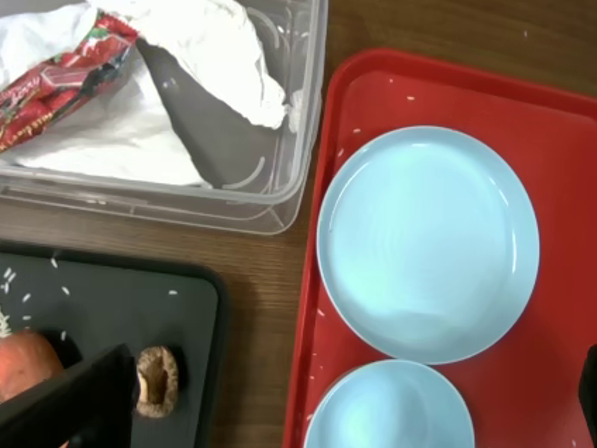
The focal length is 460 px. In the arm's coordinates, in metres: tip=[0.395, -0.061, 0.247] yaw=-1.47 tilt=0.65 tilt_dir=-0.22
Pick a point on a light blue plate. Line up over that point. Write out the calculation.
Light blue plate: at (428, 240)
Going straight down, the gripper lands at: (279, 304)
Error right in the image ≈ 0.117 m
Error up in the image ≈ 0.052 m
Image right, in the arm's axes = (cos(yaw), sin(yaw)) = (cos(-1.47), sin(-1.47)) = (0.101, -0.995)
Image up, in the arm's axes = (-sin(yaw), cos(yaw)) = (0.995, 0.101)
Move = error right * image right + error up * image up = 0.117 * (0.101, -0.995) + 0.052 * (0.995, 0.101) = (0.064, -0.111) m
New position = tip + move = (0.395, -0.061) + (0.064, -0.111) = (0.459, -0.172) m
Distance to move = sqrt(0.064^2 + (-0.111)^2) = 0.128 m
Lined up to begin with (within 0.02 m)? 0.128 >= 0.02, so no
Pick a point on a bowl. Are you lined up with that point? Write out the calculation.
Bowl: at (392, 414)
Going straight down, the gripper lands at: (279, 304)
Error right in the image ≈ 0.085 m
Error up in the image ≈ -0.081 m
Image right, in the arm's axes = (cos(yaw), sin(yaw)) = (cos(-1.47), sin(-1.47)) = (0.101, -0.995)
Image up, in the arm's axes = (-sin(yaw), cos(yaw)) = (0.995, 0.101)
Move = error right * image right + error up * image up = 0.085 * (0.101, -0.995) + (-0.081) * (0.995, 0.101) = (-0.072, -0.093) m
New position = tip + move = (0.395, -0.061) + (-0.072, -0.093) = (0.323, -0.154) m
Distance to move = sqrt((-0.072)^2 + (-0.093)^2) = 0.118 m
Lined up (within 0.02 m)? 0.118 >= 0.02, so no
